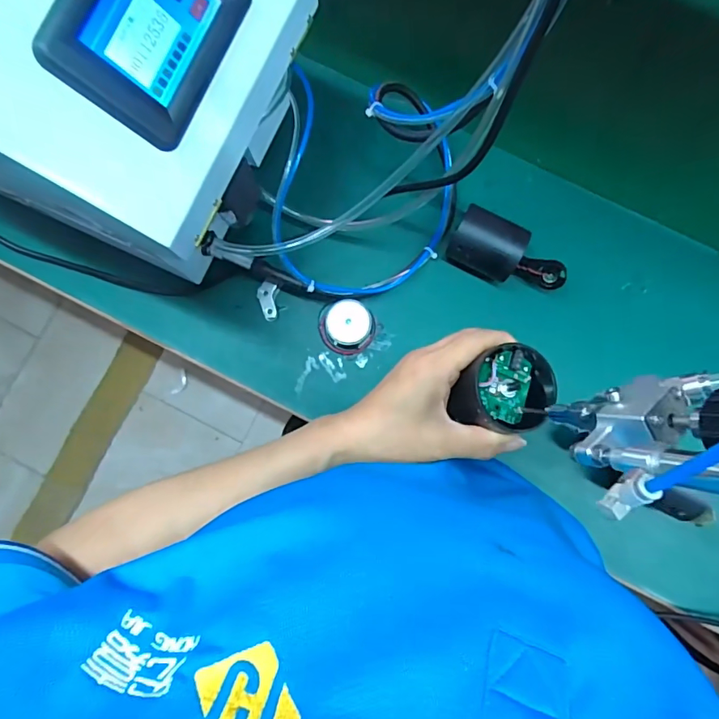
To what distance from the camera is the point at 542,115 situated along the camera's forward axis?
0.610m

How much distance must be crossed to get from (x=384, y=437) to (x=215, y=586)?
5.81 inches

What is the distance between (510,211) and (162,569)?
1.530ft

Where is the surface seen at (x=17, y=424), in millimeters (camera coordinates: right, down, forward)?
(-873, 166, 1216)

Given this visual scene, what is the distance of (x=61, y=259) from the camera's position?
0.496m

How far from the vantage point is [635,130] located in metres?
0.568

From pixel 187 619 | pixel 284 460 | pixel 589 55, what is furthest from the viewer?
pixel 589 55

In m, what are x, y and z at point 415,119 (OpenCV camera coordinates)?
(0.047, -0.199, 0.395)

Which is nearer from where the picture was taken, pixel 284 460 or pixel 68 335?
pixel 284 460

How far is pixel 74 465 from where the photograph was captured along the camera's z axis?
1.175m

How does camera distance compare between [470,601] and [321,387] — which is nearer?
[470,601]

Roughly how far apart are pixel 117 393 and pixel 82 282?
2.599 ft

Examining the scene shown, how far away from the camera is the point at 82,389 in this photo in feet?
4.085

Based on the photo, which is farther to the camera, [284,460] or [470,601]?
[284,460]

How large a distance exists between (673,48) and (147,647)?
0.716 metres

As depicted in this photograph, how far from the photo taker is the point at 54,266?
496 mm

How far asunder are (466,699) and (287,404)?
0.365 m

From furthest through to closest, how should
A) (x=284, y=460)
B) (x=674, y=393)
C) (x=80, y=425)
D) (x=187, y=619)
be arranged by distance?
(x=80, y=425) > (x=284, y=460) > (x=674, y=393) > (x=187, y=619)

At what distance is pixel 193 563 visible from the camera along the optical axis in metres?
0.171

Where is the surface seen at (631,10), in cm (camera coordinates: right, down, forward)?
(31.2, -39.9, 54.5)

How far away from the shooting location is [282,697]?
132 mm

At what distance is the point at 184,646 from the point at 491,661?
0.096 m

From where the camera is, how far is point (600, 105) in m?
0.582
